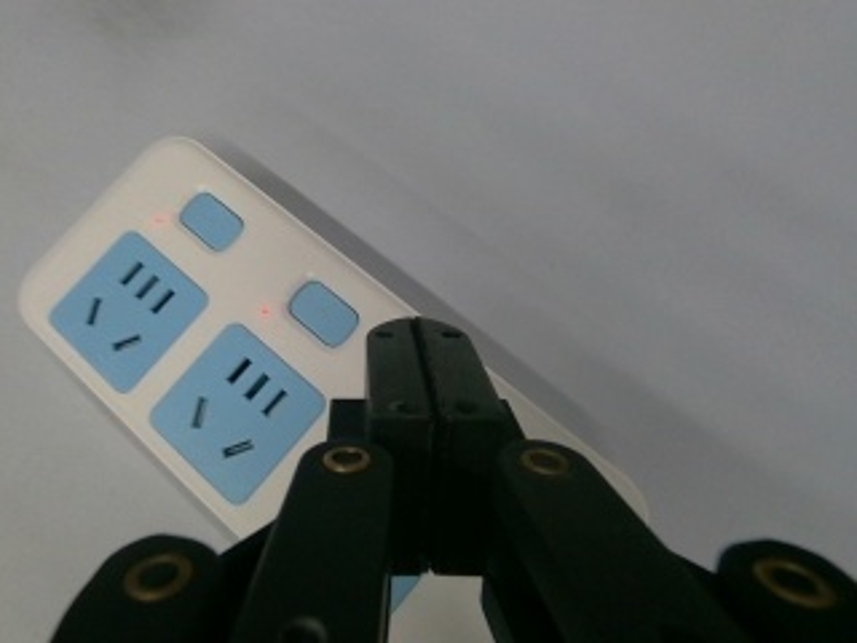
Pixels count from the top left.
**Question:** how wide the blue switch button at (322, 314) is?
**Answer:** 11 millimetres

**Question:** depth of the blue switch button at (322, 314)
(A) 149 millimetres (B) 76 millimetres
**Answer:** (A) 149 millimetres

